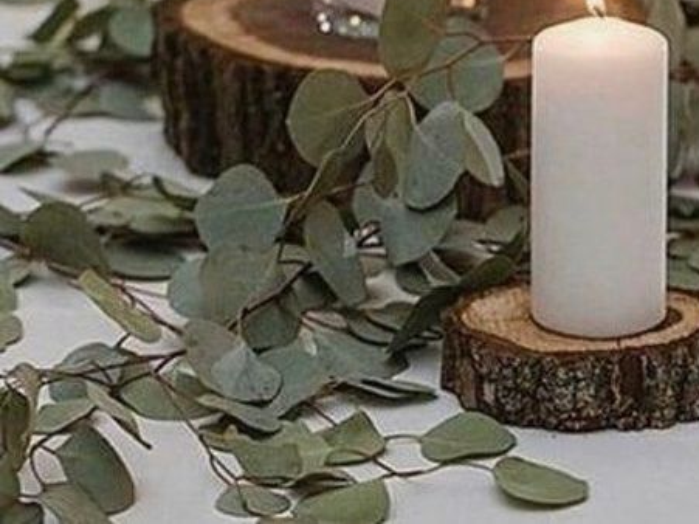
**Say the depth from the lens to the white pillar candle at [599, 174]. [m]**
about 2.45 meters

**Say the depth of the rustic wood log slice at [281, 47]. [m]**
about 2.76 meters

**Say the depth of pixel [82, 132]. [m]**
about 2.87 meters

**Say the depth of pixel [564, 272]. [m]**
about 2.46 meters

